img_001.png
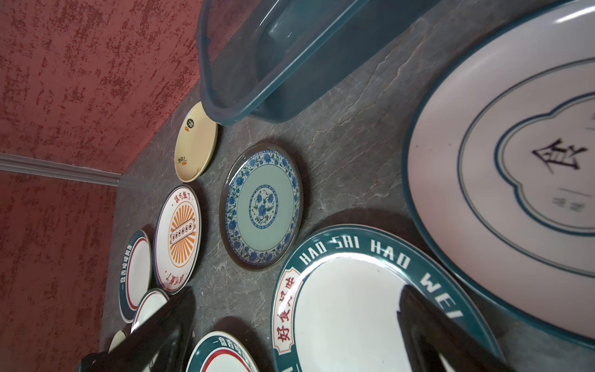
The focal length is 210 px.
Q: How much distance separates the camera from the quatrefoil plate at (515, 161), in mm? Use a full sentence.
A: From the lens, the quatrefoil plate at (515, 161) is about 136 mm away.
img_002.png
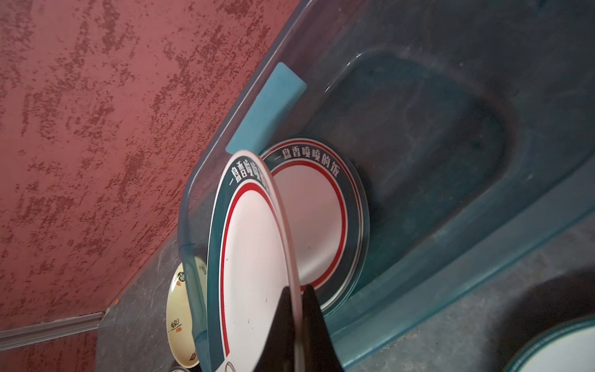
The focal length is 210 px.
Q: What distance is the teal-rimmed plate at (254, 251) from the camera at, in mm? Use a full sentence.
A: The z-distance from the camera to the teal-rimmed plate at (254, 251) is 161 mm.
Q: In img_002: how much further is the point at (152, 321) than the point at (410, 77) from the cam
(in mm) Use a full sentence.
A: How much farther the point at (152, 321) is than the point at (410, 77) from the camera: 239 mm.
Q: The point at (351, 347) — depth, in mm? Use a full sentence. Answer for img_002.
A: From where the picture was taken, the point at (351, 347) is about 121 mm away.
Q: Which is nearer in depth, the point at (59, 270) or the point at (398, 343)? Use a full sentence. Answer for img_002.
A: Of the point at (59, 270) and the point at (398, 343), the camera is closer to the point at (398, 343).
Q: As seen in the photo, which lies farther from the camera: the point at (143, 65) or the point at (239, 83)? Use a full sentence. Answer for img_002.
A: Comparing the point at (239, 83) and the point at (143, 65), the more distant object is the point at (239, 83).
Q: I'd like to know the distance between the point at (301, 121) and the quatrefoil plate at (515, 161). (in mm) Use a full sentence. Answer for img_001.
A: The distance from the point at (301, 121) to the quatrefoil plate at (515, 161) is 196 mm.
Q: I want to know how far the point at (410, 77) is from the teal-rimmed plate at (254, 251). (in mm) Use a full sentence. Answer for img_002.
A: A string stretched from the point at (410, 77) to the teal-rimmed plate at (254, 251) would measure 218 mm.
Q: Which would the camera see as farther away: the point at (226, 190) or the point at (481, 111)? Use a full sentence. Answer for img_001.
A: Out of the point at (226, 190) and the point at (481, 111), the one further from the camera is the point at (226, 190).
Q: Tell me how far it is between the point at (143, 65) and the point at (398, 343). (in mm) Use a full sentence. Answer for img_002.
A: A straight line from the point at (143, 65) to the point at (398, 343) would be 376 mm long.
